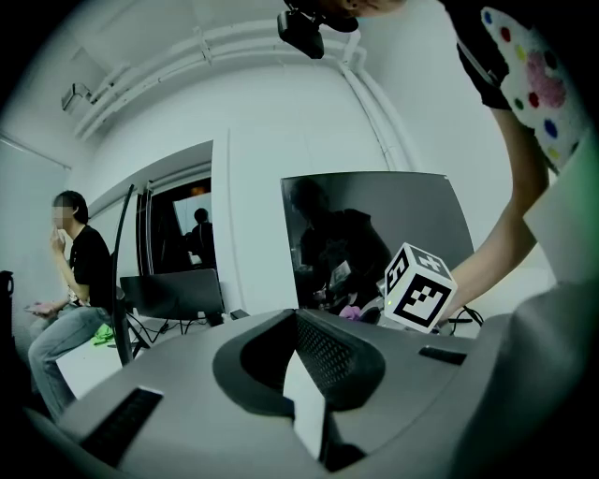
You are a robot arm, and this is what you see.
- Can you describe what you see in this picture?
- A fisheye view of a white room shows dark screens on a desk, a person in a black top and jeans sitting on the left, and another person's arm on the right near a cube with black-and-white markers.
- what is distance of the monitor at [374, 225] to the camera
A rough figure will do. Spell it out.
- Thirteen inches.
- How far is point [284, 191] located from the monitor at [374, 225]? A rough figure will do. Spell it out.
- Nine inches.
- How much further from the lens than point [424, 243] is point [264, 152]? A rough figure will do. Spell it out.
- Seventeen inches.
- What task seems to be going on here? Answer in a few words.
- Unclear, possibly handling a marker cube.
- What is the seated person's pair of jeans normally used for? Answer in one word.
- Wearing
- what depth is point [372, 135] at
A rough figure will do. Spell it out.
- Thirty-two inches.
